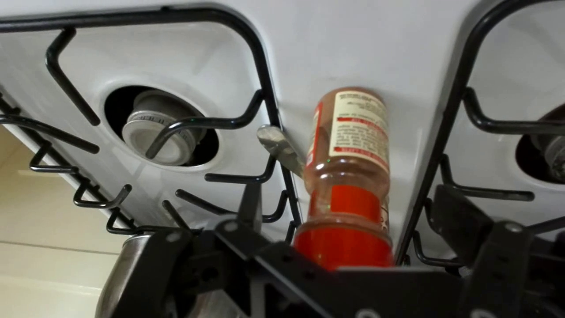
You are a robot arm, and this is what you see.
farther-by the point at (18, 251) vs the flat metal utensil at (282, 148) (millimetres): 775
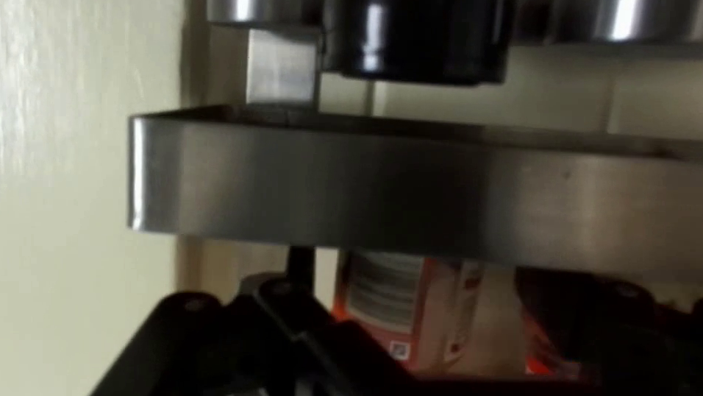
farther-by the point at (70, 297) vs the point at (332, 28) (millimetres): 70
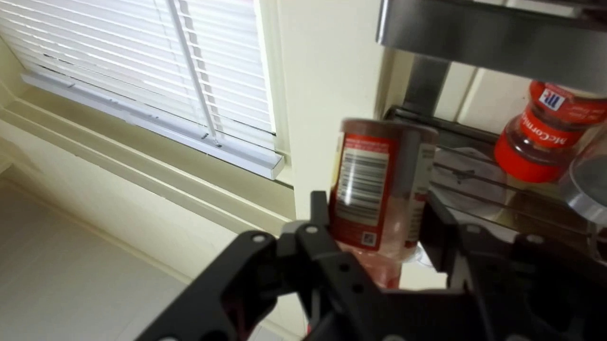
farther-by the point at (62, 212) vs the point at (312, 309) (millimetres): 1317
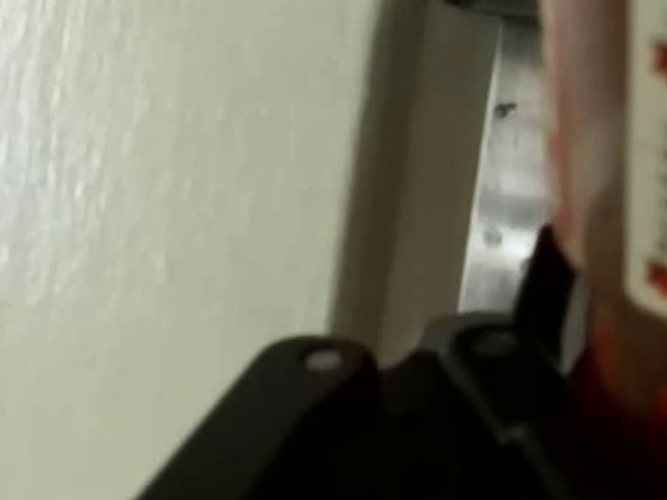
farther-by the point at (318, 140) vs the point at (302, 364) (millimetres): 67
